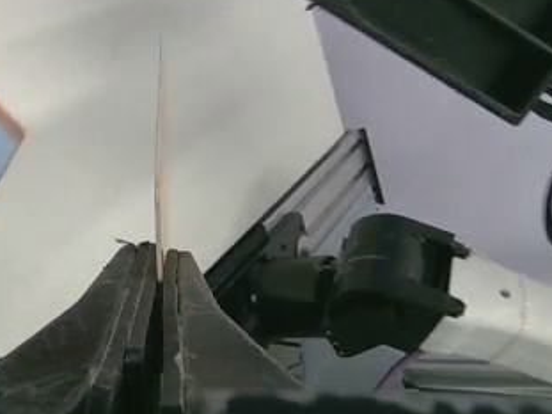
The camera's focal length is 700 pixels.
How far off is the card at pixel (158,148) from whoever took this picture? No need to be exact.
Relative to the camera, the card at pixel (158,148) sits at a depth of 448 millimeters.

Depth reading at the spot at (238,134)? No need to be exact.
The camera depth at the spot at (238,134) is 558 millimeters.

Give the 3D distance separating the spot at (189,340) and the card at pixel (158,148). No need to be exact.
A straight line from the spot at (189,340) to the card at pixel (158,148) would be 367 millimeters long.

